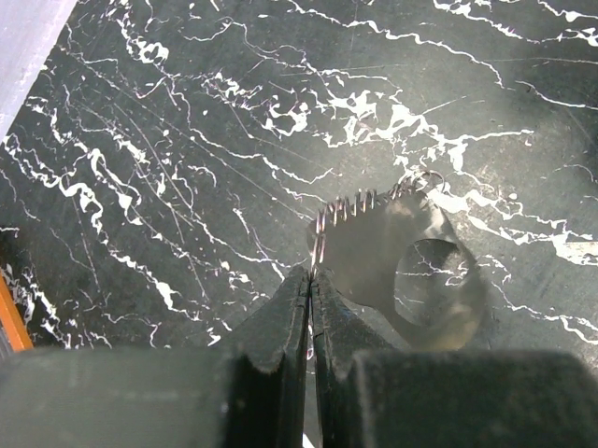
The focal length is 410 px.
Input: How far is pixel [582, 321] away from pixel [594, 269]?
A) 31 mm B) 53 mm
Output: A
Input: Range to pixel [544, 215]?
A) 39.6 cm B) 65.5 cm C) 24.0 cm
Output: C
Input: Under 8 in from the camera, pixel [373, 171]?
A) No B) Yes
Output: A
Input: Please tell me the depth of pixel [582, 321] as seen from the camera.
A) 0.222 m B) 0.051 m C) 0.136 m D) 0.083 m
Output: A
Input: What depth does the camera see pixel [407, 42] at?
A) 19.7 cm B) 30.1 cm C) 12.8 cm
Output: B
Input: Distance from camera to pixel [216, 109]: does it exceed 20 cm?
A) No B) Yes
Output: B
